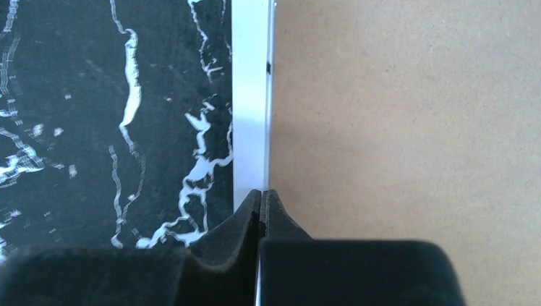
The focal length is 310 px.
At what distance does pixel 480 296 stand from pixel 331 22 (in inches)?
6.59

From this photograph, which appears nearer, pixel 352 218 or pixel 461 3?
pixel 461 3

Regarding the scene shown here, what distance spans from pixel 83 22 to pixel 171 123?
0.204 feet

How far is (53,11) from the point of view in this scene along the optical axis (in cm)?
15.3

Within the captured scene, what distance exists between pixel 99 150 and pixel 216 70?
0.273 ft

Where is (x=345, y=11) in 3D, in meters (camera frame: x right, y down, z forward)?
(0.032, -0.060, 0.134)

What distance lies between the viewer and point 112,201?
188 mm

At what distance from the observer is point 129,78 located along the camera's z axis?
6.28 inches

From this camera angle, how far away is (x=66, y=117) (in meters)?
0.172

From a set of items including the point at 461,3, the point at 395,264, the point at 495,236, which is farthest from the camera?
the point at 495,236

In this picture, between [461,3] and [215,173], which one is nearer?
[461,3]

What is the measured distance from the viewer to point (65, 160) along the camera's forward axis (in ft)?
0.597

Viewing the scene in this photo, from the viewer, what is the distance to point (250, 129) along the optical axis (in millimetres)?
158

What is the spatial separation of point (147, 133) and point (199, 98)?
1.41 inches

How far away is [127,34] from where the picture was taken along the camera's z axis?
0.498 ft

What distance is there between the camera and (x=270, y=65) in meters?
0.146

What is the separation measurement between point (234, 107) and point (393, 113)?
7.6cm

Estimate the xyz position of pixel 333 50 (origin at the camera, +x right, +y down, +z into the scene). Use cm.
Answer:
(2.8, -4.6, 14.0)

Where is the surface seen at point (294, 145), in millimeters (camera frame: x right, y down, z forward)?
(12, -4, 159)

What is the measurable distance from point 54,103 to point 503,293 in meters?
0.265

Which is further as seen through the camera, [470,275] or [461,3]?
[470,275]

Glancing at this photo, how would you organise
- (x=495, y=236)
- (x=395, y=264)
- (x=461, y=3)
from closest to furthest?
(x=395, y=264) → (x=461, y=3) → (x=495, y=236)

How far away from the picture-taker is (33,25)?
0.156 m
